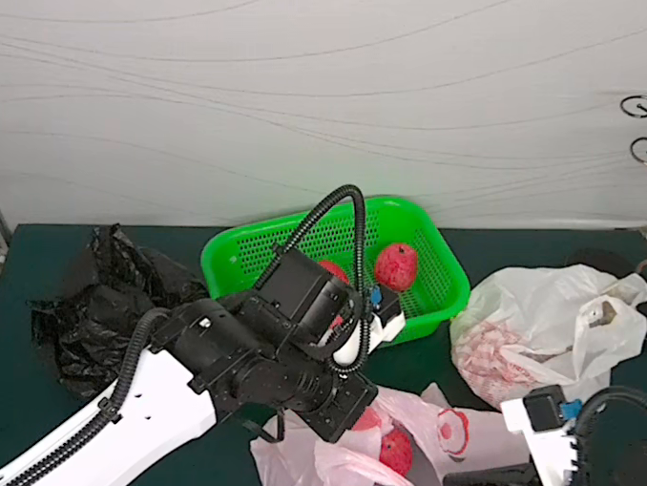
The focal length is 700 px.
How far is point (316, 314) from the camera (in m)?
0.573
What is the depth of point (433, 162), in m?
1.204
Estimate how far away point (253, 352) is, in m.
0.504
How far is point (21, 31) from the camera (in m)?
0.971
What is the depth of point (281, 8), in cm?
95.5
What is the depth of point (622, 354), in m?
1.004
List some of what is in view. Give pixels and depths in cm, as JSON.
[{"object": "black plastic bag", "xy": [115, 294], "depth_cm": 97.6}]
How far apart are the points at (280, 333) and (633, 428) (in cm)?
68.0
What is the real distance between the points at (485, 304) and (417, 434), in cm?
39.8
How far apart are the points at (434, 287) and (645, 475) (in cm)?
63.9
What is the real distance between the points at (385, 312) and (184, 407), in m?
0.240
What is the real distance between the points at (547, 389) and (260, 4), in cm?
66.0
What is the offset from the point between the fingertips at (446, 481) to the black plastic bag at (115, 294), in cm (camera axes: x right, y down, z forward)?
-39.9, -17.9, 31.7
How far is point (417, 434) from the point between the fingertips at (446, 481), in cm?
8.8
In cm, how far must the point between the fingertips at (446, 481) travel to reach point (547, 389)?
13.7
